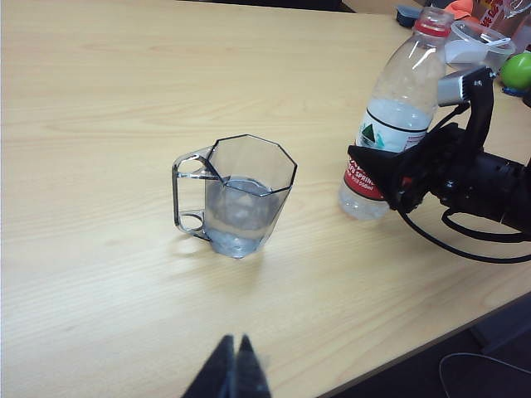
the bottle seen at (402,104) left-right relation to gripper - Right
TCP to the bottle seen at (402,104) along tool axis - 297mm
